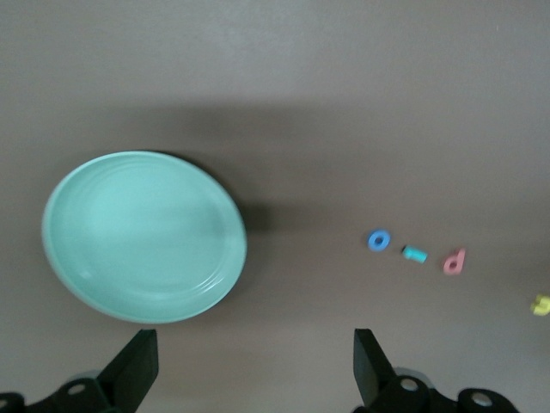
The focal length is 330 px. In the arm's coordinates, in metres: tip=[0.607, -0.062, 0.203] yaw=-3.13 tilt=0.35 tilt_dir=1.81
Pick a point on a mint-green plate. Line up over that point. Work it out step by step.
Mint-green plate: pixel (143, 236)
Spot straight below the gripper: (251, 186)
Offset right in the image ≈ -0.119 m
Offset up in the image ≈ -0.049 m
Image right, in the arm's axes = (cos(yaw), sin(yaw)) = (cos(-3.13), sin(-3.13)) = (-1.000, -0.012)
Image up, in the arm's axes = (-sin(yaw), cos(yaw)) = (0.012, -1.000)
Move = offset right · image right + offset up · image up = -0.119 · (-1.000, -0.012) + (-0.049) · (0.012, -1.000) = (0.118, 0.050) m
New position = tip + move = (0.607, -0.062) + (0.118, 0.050) = (0.725, -0.012) m
Length of the move = √(0.118² + 0.050²) = 0.128 m
Already lined up (within 0.02 m)? 0.128 ≥ 0.02, so no
